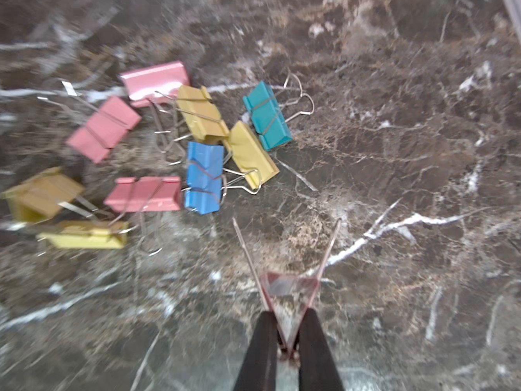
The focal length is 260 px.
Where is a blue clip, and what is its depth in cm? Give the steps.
Location: (203, 191)
Edges: (186, 177), (222, 179)
Span in pixels = sqrt((222 - 186)**2 + (179 - 177)**2) = 36 px
True span ~ 2.9 cm
Distance from the camera = focal length * true span / span in pixels = 260 * 2.9 / 36 = 20.9 cm
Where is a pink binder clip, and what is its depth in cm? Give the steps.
Location: (154, 84)
Edges: (128, 91), (188, 76)
Span in pixels = sqrt((188 - 128)**2 + (91 - 76)**2) = 62 px
True span ~ 5.3 cm
Distance from the camera = focal length * true span / span in pixels = 260 * 5.3 / 62 = 22.2 cm
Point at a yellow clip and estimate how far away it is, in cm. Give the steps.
Location: (250, 157)
Edges: (231, 129), (266, 180)
Span in pixels = sqrt((266 - 231)**2 + (180 - 129)**2) = 62 px
True span ~ 5.1 cm
Distance from the camera = focal length * true span / span in pixels = 260 * 5.1 / 62 = 21.4 cm
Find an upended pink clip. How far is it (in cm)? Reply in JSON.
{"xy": [96, 137], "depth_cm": 21.6}
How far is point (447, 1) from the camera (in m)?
0.279
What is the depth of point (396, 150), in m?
0.247
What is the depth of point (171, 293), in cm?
21.3
